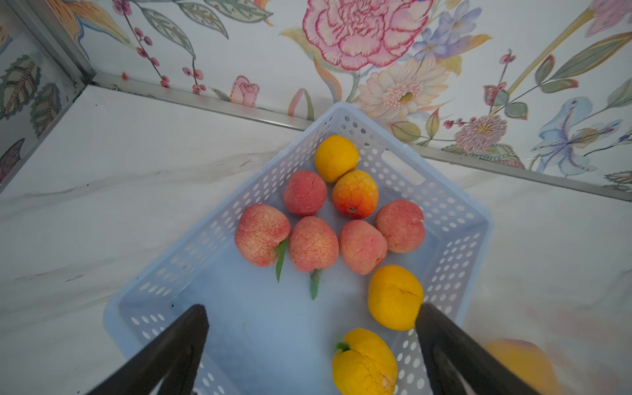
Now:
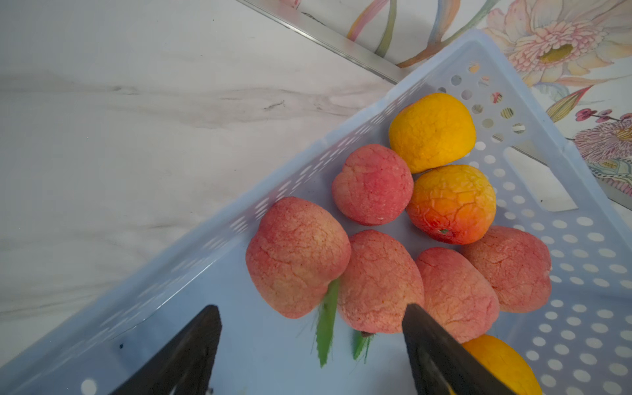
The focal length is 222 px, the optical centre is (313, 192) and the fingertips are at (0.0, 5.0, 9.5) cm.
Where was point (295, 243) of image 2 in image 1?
[255, 221]
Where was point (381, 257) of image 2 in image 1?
[306, 225]
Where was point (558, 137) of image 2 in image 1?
[399, 143]
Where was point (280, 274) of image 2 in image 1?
[249, 237]
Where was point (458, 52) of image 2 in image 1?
[333, 114]
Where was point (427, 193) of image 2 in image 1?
[336, 190]
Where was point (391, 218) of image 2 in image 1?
[315, 206]
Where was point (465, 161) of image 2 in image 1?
[361, 168]
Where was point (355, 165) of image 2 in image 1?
[289, 182]
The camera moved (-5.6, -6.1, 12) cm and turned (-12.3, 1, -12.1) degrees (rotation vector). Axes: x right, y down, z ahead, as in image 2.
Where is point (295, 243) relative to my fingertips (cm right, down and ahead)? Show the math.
Match in image 1: (255, 221)
Lens distortion: small
Corrected for the turn = (255, 221) rotated by (12.3, -1, 12.1) degrees = (251, 160)
Shift in y = 160 − 243 = -83 px
Pixels from centre = 160 − 192 = -32 px
Depth = (focal length × move down − pixels from centre × move ahead) / shift = (222 × (-6.1) − (-32) × 12) / (-83) = (-1354.2 − (-384)) / (-83) = -970.2 / (-83) = 11.7 cm
Right of the camera ≈ -0.9 cm
Down from the camera ≈ 2.5 cm
Offset = (right, down, depth) − fingertips = (-0.9, 2.5, 11.7) − (0.0, 5.0, 9.5) = (-0.9, -2.5, 2.2) cm
Would the fingertips close on that exact spot? no
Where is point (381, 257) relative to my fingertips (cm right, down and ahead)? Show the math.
Match in image 1: (306, 225)
Lens distortion: small
Corrected for the turn = (306, 225) rotated by (12.3, -1, 12.1) degrees = (300, 175)
Shift in y = 175 − 257 = -82 px
Pixels from centre = 175 − 192 = -17 px
Depth = (focal length × move down − pixels from centre × move ahead) / shift = (222 × (-6.1) − (-17) × 12) / (-82) = (-1354.2 − (-204)) / (-82) = -1150.2 / (-82) = 14.0 cm
Right of the camera ≈ 4.3 cm
Down from the camera ≈ 3.8 cm
Offset = (right, down, depth) − fingertips = (4.3, 3.8, 14.0) − (0.0, 5.0, 9.5) = (4.3, -1.2, 4.5) cm
Would the fingertips close on that exact spot? no
